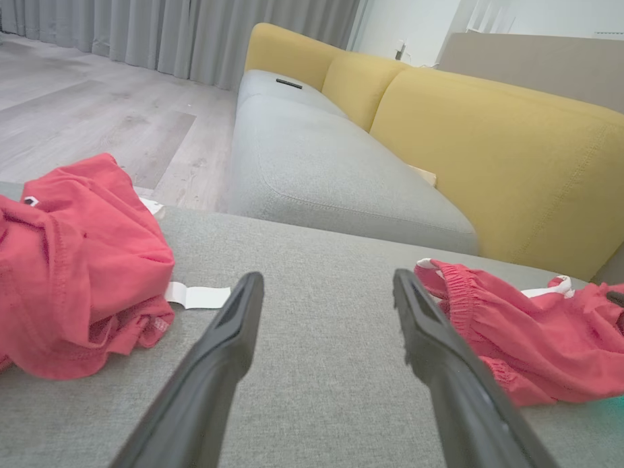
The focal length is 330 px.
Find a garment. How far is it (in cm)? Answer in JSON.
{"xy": [31, 282], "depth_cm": 14.8}
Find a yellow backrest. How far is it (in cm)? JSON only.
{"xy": [549, 165], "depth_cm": 70.4}
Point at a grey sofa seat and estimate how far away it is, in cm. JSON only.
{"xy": [318, 178], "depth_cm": 68.2}
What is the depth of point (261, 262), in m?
0.325
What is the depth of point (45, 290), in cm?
15.1
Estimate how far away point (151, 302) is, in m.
0.208
